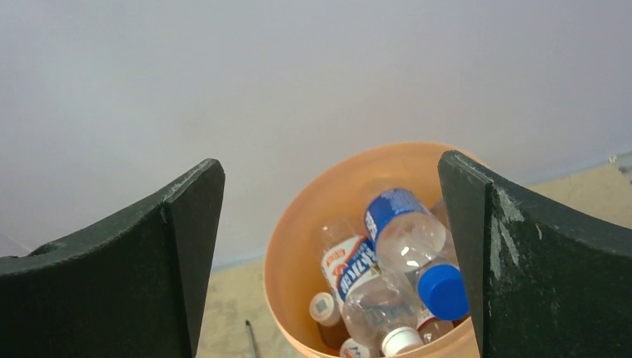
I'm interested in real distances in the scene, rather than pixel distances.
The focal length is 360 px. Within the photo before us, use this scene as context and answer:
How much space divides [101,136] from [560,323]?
58.7 cm

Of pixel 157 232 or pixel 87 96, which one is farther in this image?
pixel 87 96

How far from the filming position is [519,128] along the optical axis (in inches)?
18.28

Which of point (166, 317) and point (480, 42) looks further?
point (480, 42)

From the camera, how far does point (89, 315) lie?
0.209 feet

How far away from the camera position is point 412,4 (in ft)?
1.34

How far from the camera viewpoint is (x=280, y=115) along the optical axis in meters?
0.49

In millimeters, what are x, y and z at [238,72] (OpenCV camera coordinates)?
(-100, -139, 471)

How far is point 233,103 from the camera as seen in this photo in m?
0.49

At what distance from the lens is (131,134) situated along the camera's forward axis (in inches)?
20.52

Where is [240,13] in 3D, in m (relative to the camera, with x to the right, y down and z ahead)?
(-0.091, -0.198, 0.433)

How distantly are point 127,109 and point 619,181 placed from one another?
67.4cm

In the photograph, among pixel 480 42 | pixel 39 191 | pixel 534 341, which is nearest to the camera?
pixel 534 341

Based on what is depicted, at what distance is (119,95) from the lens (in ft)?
1.62

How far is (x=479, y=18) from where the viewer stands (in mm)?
408

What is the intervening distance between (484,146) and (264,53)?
12.33 inches

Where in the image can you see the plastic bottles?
[403, 230]

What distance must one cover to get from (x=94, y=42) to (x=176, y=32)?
0.11 metres
